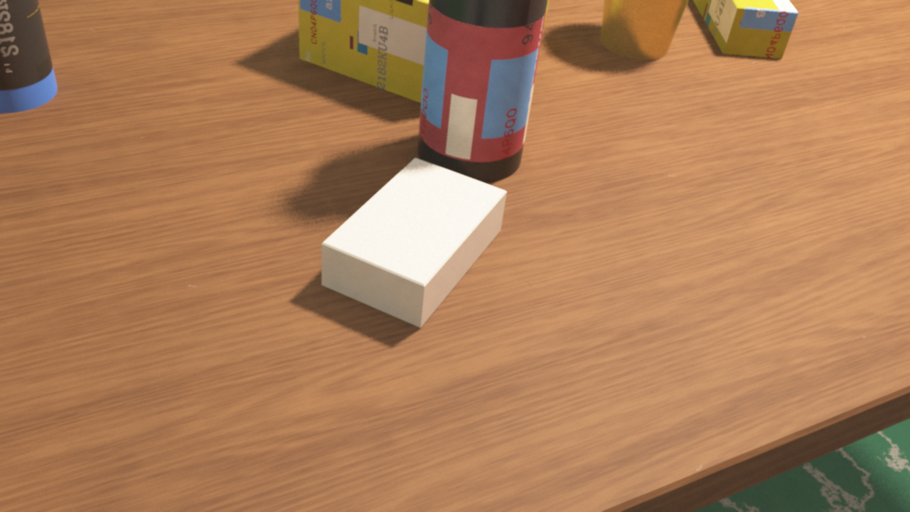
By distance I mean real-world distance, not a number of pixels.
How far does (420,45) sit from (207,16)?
0.632 feet

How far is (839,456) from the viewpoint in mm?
1327

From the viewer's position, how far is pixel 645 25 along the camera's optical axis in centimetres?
62.6

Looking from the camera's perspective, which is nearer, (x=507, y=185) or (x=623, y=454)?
(x=623, y=454)

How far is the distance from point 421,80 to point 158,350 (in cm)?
25.9

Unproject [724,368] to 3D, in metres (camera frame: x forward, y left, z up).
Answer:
(0.401, -0.125, -0.052)

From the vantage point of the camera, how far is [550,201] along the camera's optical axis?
1.615 feet

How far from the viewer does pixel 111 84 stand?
547mm

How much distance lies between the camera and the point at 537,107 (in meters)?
0.575

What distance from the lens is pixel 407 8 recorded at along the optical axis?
20.90 inches

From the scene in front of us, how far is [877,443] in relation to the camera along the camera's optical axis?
4.445ft

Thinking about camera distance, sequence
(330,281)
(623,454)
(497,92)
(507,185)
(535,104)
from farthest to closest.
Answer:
(535,104) > (507,185) > (497,92) > (330,281) > (623,454)

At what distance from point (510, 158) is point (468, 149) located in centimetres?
2.9

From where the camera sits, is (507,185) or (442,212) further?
(507,185)

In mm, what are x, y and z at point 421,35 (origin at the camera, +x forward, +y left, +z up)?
(536, 21, 137)

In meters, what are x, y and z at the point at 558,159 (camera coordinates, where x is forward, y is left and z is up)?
(0.528, -0.063, 0.059)

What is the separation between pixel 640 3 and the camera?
615 millimetres

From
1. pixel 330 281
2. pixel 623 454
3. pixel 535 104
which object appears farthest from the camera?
pixel 535 104

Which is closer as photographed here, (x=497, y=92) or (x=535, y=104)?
(x=497, y=92)

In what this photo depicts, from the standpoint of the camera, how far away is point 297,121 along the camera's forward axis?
53.3 centimetres

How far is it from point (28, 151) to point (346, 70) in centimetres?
20.4

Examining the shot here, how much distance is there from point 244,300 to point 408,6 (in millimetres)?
225

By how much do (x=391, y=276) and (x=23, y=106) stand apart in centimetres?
27.6
